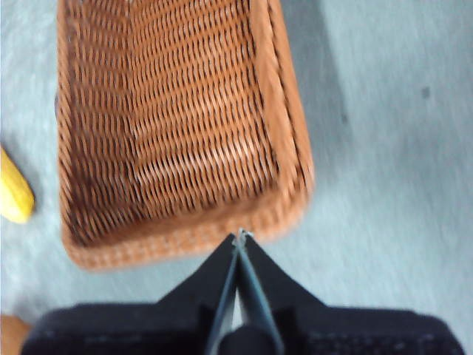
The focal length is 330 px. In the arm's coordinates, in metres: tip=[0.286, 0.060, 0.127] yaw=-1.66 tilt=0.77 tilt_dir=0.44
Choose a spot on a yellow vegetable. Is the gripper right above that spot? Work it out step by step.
Yellow vegetable: at (17, 200)
Spot straight below the gripper: (314, 254)
Error right in the picture ≈ -0.298 m
Error up in the picture ≈ 0.056 m
Picture right, in the arm's axes = (cos(yaw), sin(yaw)) = (cos(-1.66), sin(-1.66)) = (-0.089, -0.996)
Picture up, in the arm's axes = (-sin(yaw), cos(yaw)) = (0.996, -0.089)
Move = error right · picture right + error up · picture up = -0.298 · (-0.089, -0.996) + 0.056 · (0.996, -0.089) = (0.082, 0.292) m
Goal = tip + move = (0.286, 0.060) + (0.082, 0.292) = (0.368, 0.352) m
Distance to move = √(0.082² + 0.292²) = 0.303 m
Lined up (within 0.02 m)? 0.303 ≥ 0.02, so no
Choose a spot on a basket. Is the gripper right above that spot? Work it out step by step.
Basket: at (185, 147)
Spot straight below the gripper: (314, 254)
Error right in the picture ≈ -0.101 m
Error up in the picture ≈ 0.088 m
Picture right, in the arm's axes = (cos(yaw), sin(yaw)) = (cos(-1.66), sin(-1.66)) = (-0.089, -0.996)
Picture up, in the arm's axes = (-sin(yaw), cos(yaw)) = (0.996, -0.089)
Move = error right · picture right + error up · picture up = -0.101 · (-0.089, -0.996) + 0.088 · (0.996, -0.089) = (0.097, 0.093) m
Goal = tip + move = (0.286, 0.060) + (0.097, 0.093) = (0.383, 0.153) m
Distance to move = √(0.097² + 0.093²) = 0.134 m
Lined up (within 0.02 m)? 0.134 ≥ 0.02, so no
